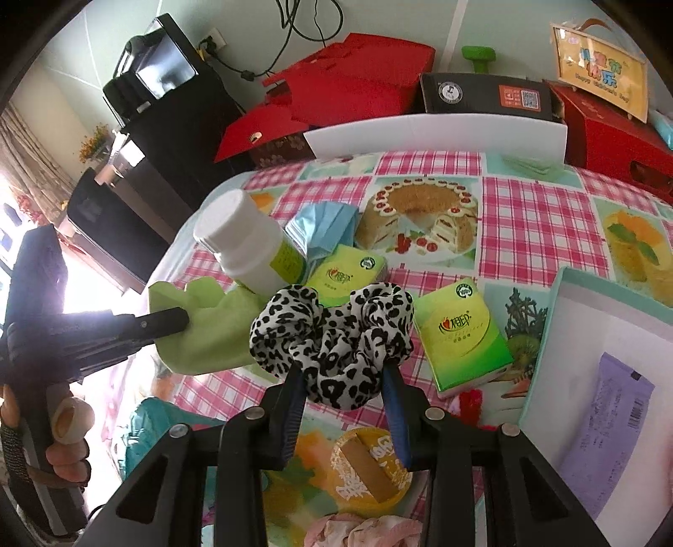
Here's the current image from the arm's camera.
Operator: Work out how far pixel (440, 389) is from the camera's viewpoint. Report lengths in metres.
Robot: Approx. 0.125 m
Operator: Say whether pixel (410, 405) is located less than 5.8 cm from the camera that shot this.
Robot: No
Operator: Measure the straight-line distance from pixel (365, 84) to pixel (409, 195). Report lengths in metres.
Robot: Approx. 0.193 m
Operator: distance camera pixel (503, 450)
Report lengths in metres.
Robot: Approx. 0.056 m
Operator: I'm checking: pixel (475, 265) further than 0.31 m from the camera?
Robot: No
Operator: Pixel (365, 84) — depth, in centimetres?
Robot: Approx. 26.5 cm
